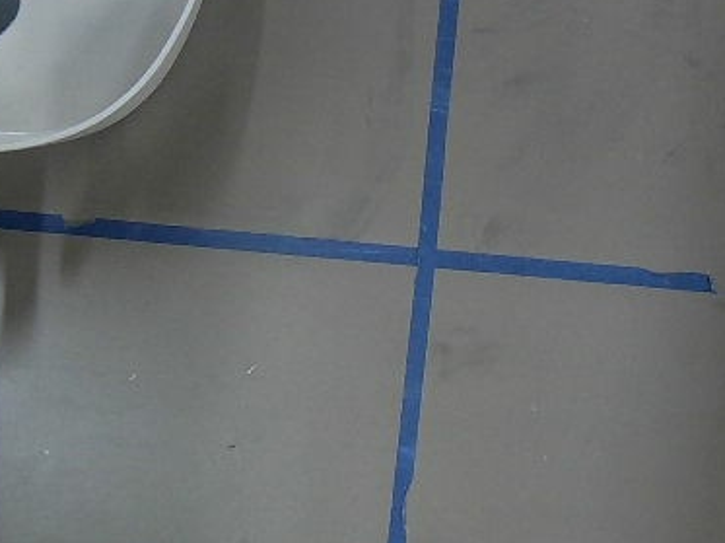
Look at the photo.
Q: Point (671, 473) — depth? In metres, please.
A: 0.482
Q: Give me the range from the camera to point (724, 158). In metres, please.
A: 0.471
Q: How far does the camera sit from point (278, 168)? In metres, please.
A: 0.471
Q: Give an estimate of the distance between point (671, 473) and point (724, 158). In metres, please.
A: 0.171
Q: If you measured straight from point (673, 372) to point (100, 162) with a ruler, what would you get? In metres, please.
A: 0.323
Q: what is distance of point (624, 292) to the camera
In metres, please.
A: 0.475
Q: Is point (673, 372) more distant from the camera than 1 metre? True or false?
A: false
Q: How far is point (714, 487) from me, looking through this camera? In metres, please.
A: 0.482
